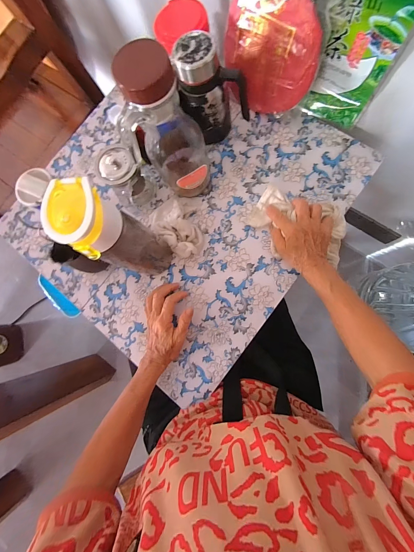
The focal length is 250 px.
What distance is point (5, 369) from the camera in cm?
101.8

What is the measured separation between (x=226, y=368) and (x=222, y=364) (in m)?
0.010

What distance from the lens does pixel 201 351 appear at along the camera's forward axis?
1.501 ft

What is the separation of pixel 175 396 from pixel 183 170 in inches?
16.53

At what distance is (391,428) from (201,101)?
1.665ft

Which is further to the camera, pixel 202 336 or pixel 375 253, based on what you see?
pixel 375 253

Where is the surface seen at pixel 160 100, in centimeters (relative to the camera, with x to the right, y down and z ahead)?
(-5.3, -20.2, 27.1)

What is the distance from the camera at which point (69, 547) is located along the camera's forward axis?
265 mm

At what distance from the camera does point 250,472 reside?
0.243m

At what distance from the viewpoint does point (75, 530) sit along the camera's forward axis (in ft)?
0.914

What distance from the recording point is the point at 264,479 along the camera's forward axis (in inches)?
9.10

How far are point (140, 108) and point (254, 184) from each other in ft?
0.863

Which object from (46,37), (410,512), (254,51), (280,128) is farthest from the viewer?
(46,37)

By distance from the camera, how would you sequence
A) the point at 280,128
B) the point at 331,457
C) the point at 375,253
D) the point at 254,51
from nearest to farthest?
1. the point at 331,457
2. the point at 254,51
3. the point at 280,128
4. the point at 375,253

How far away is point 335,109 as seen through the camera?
17.54 inches

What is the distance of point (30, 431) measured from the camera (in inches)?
44.02

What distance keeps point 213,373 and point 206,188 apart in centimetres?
35.3

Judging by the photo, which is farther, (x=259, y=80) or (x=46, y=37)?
(x=46, y=37)

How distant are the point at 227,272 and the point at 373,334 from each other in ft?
0.809

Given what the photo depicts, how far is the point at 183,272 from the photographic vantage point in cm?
48.4

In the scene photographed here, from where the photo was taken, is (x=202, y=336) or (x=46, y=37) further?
(x=46, y=37)

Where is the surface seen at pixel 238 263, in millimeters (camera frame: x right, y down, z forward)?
(62, -27, 464)

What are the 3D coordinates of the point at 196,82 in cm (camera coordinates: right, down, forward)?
(-1.6, -31.6, 38.1)
